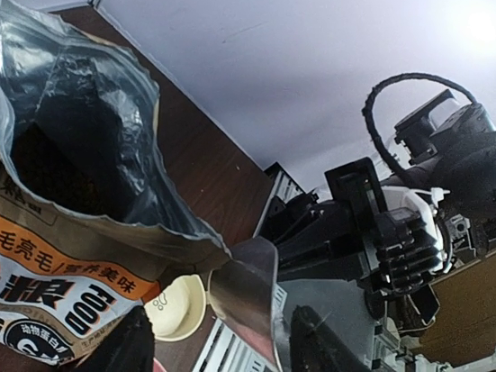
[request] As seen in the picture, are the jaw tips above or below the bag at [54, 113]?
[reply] Below.
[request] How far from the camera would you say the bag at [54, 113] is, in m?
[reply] 0.209 meters.
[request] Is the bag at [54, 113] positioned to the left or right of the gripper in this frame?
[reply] Left.
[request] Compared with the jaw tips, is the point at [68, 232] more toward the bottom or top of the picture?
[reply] Top.
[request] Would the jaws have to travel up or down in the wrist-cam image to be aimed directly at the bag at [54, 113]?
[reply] Up.
